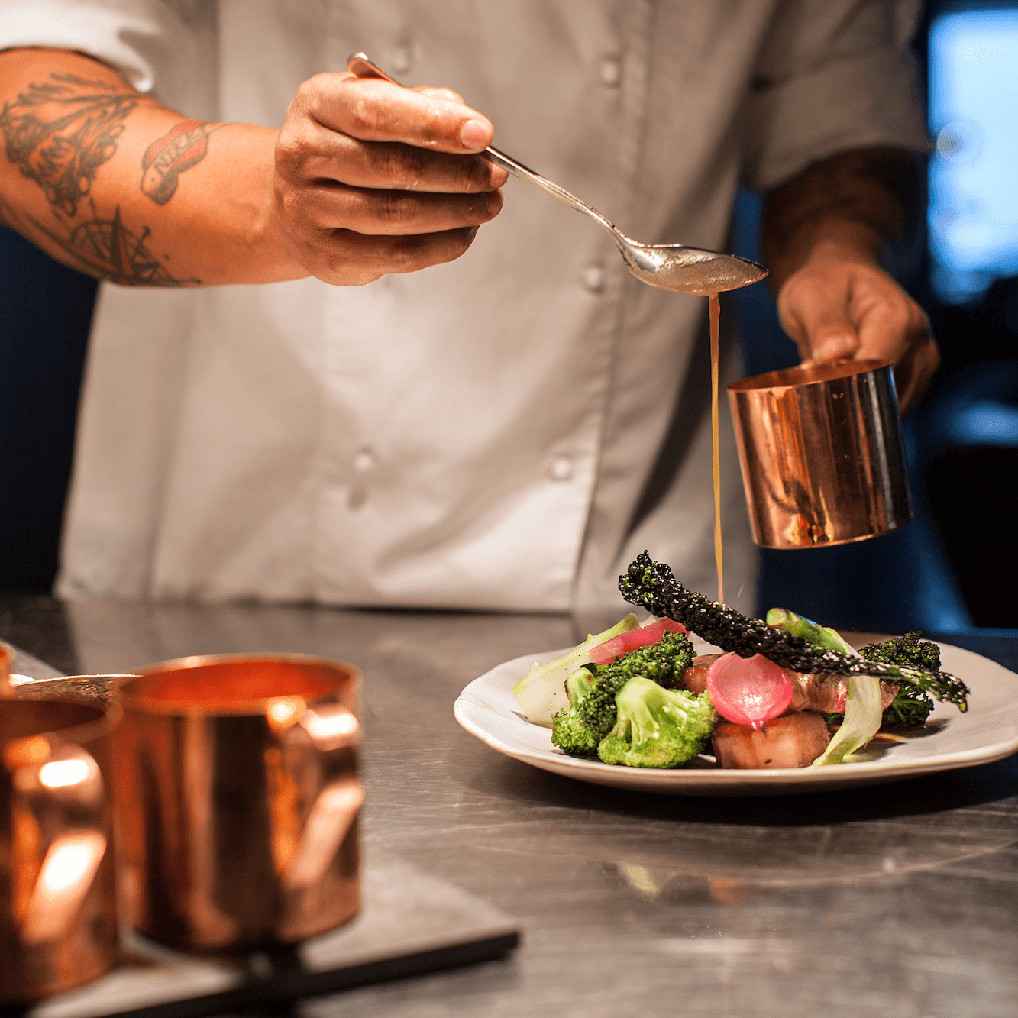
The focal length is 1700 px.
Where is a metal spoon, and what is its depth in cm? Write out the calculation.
Pixel: (636, 254)
Endpoints: (346, 65), (737, 288)
Size in pixels = √((737 − 346)² + (288 − 65)²) = 450 px
Physical size ≈ 22.2 cm
Depth = focal length × physical size ÷ size in pixels = 1700 × 22.2 ÷ 450 = 83.9 cm
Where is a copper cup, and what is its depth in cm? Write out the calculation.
Pixel: (239, 799)
Endpoints: (225, 948), (253, 657)
Size in pixels = √((253 − 225)² + (948 − 657)²) = 292 px
Physical size ≈ 9.2 cm
Depth = focal length × physical size ÷ size in pixels = 1700 × 9.2 ÷ 292 = 53.6 cm
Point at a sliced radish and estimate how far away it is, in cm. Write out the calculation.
Pixel: (633, 641)
Endpoints: (590, 657), (678, 623)
Size in pixels = √((678 − 590)² + (657 − 623)²) = 94 px
Physical size ≈ 4.3 cm
Depth = focal length × physical size ÷ size in pixels = 1700 × 4.3 ÷ 94 = 77.8 cm
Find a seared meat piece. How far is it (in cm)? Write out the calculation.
Pixel: (772, 742)
Endpoints: (714, 749), (830, 734)
Size in pixels = √((830 − 714)² + (749 − 734)²) = 117 px
Physical size ≈ 4.8 cm
Depth = focal length × physical size ÷ size in pixels = 1700 × 4.8 ÷ 117 = 69.7 cm
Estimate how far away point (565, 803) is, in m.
0.701
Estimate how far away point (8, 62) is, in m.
1.008
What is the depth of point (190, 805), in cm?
52.6
